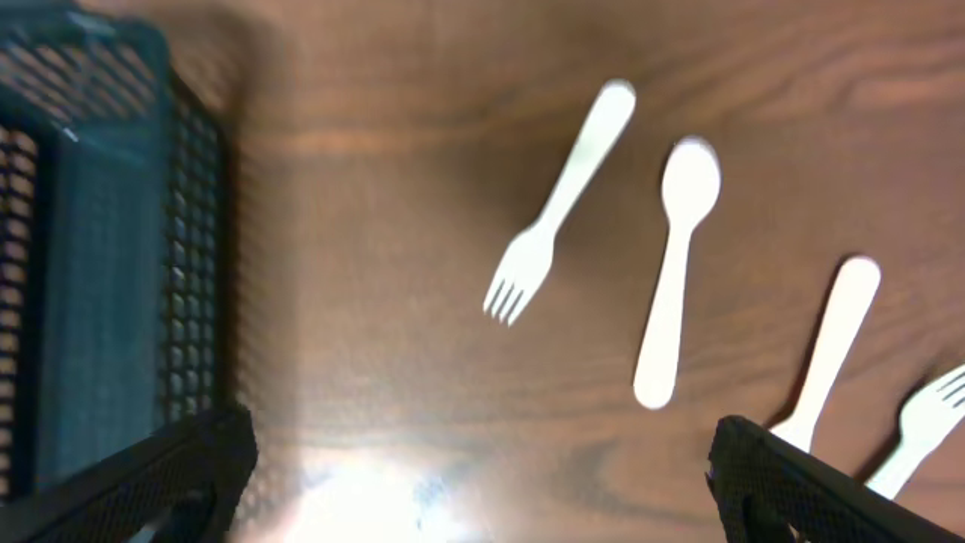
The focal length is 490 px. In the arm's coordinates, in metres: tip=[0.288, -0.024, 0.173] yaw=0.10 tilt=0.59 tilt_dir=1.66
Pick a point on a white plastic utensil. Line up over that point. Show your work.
White plastic utensil: pixel (860, 273)
Going straight down, the gripper lands at: (477, 383)
Error right in the picture ≈ 0.225 m
Error up in the picture ≈ 0.064 m
Picture right, in the arm's axes = (cos(yaw), sin(yaw)) = (cos(0.10), sin(0.10)) = (0.995, 0.100)
Picture up, in the arm's axes = (-sin(yaw), cos(yaw)) = (-0.100, 0.995)
Move = error right × picture right + error up × picture up = 0.225 × (0.995, 0.100) + 0.064 × (-0.100, 0.995) = (0.217, 0.086) m
Target = tip + move = (0.288, -0.024) + (0.217, 0.086) = (0.505, 0.062) m
Length of the move = √(0.217² + 0.086²) = 0.233 m
Already lined up (within 0.02 m)? 0.233 ≥ 0.02, so no
